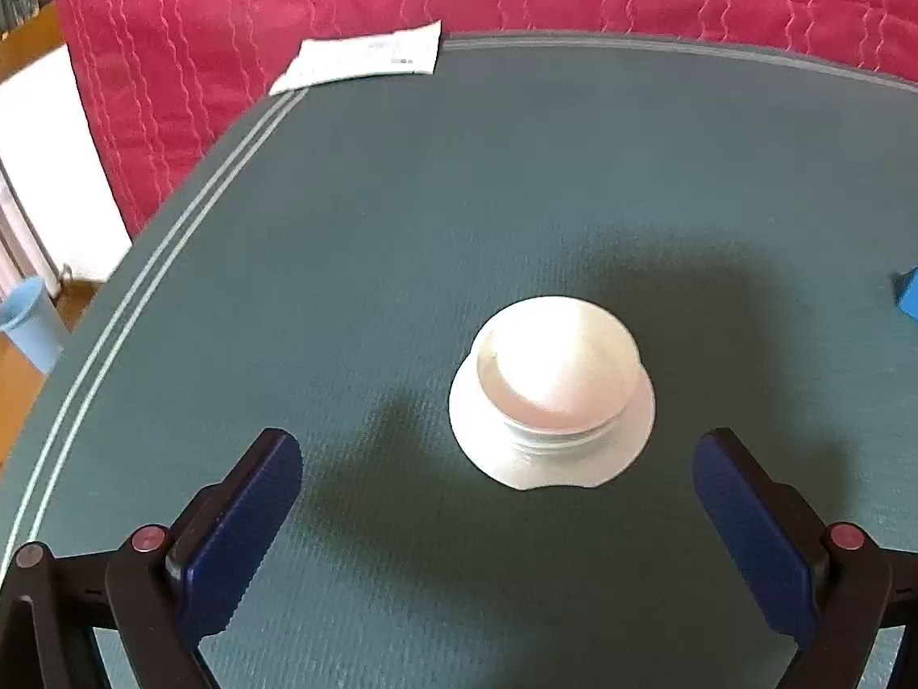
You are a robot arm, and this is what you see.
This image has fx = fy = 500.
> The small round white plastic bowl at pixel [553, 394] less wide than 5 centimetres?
No
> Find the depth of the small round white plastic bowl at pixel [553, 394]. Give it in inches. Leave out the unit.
5.4
